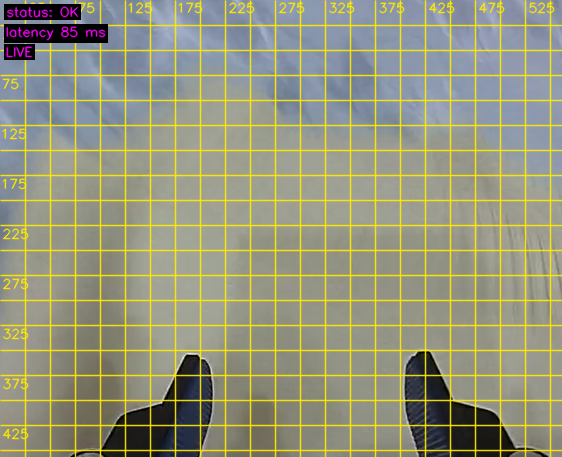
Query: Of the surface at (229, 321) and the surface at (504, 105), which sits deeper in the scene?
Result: the surface at (504, 105)
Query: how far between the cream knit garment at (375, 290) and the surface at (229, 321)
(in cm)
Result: 6.0 cm
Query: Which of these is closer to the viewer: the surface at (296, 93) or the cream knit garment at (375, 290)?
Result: the cream knit garment at (375, 290)
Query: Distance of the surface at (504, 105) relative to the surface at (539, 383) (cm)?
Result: 19.3 cm
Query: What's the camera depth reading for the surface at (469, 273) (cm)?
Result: 21.5 cm
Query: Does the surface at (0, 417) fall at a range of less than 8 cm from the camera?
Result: no
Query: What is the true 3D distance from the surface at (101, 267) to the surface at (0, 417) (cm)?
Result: 6.8 cm
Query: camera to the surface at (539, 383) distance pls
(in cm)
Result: 19.0 cm
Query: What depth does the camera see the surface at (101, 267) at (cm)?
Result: 19.0 cm
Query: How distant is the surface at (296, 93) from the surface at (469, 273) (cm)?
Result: 13.9 cm
